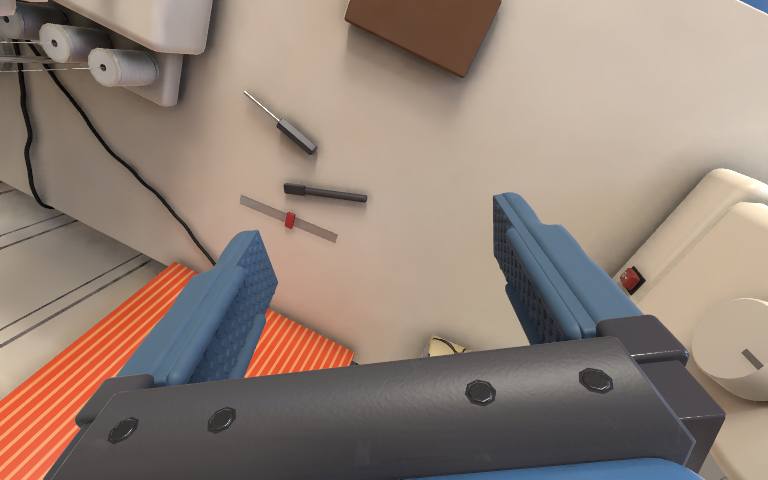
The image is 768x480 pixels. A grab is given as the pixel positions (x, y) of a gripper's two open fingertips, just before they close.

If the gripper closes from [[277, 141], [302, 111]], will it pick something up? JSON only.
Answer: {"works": true}

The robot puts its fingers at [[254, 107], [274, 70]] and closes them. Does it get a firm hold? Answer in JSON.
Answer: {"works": false, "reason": "off_balance"}

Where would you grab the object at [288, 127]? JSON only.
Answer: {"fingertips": [[276, 132], [289, 110]]}

